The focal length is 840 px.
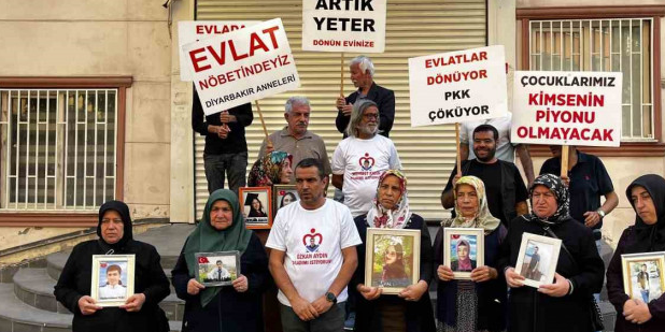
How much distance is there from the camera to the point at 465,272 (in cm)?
542

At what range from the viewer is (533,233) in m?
5.19

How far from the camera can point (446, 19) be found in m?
11.2

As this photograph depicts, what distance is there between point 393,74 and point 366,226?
5.70 metres

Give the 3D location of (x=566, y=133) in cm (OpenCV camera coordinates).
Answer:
(184, -25, 652)

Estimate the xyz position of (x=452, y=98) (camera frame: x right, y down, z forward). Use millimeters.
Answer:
(980, -553, 6795)

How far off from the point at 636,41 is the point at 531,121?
508 centimetres

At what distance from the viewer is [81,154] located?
458 inches

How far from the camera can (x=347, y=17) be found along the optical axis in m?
8.35

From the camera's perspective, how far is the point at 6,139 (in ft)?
38.1

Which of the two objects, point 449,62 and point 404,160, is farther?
point 404,160

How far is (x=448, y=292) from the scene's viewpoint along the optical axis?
18.2 ft

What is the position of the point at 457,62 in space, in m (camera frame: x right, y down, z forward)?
(1.02, -0.84, 6.78)

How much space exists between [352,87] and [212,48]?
389 cm

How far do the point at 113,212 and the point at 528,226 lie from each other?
2678mm

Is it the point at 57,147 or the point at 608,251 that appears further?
the point at 57,147

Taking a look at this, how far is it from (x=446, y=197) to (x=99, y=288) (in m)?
2.64

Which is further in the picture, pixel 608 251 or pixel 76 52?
pixel 76 52

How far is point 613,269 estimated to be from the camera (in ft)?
16.6

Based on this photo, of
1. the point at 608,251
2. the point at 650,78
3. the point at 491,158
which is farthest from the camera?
the point at 650,78

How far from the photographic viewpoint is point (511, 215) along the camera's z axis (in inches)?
250

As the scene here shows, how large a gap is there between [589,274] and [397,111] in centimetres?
640

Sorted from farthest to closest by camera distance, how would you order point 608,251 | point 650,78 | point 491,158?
point 650,78
point 608,251
point 491,158
